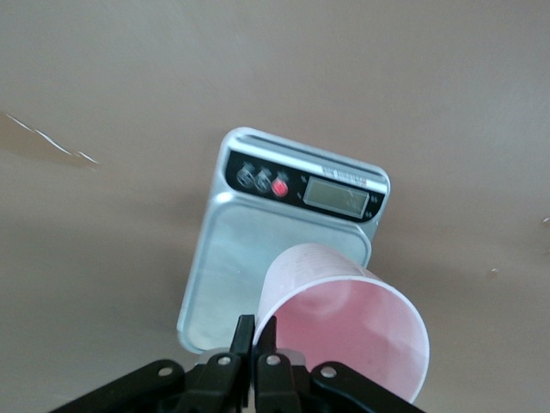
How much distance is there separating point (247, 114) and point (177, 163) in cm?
7.2

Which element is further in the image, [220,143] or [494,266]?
[494,266]

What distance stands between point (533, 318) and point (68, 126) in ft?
1.638

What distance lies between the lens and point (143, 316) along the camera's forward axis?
12.49 inches

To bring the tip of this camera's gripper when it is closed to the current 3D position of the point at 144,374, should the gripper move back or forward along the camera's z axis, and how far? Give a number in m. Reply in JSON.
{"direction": "back", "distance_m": 0.056}

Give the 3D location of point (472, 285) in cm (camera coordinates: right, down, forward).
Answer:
(20.4, 7.8, 34.6)

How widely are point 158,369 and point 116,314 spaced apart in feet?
0.784

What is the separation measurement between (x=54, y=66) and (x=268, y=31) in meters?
0.167

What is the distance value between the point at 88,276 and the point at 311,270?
239 millimetres

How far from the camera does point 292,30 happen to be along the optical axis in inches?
10.33

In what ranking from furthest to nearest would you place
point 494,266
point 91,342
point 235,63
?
1. point 494,266
2. point 91,342
3. point 235,63

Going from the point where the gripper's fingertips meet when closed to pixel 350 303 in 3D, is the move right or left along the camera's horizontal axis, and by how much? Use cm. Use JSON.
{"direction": "right", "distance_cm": 5.6}

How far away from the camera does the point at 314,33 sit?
0.264m

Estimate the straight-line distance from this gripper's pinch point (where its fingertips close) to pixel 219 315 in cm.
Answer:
13.4

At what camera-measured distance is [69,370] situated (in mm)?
325

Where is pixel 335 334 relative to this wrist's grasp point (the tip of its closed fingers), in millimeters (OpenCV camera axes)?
(46, 14, 39)

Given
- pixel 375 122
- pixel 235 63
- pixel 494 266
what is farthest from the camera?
pixel 494 266

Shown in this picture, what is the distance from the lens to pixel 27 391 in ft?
1.071

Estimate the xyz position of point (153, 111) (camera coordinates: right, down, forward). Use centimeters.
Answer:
(-10.1, -8.0, 26.8)

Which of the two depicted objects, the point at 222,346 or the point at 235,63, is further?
the point at 222,346

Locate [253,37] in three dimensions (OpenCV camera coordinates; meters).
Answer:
(-0.019, -0.136, 0.261)

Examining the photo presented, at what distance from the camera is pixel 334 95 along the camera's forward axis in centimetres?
27.9

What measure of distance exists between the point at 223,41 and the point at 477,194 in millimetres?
268

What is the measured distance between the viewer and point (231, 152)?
0.874 ft

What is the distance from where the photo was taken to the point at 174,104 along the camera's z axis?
26.9cm

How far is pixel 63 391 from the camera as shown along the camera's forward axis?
331mm

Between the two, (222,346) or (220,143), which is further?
(222,346)
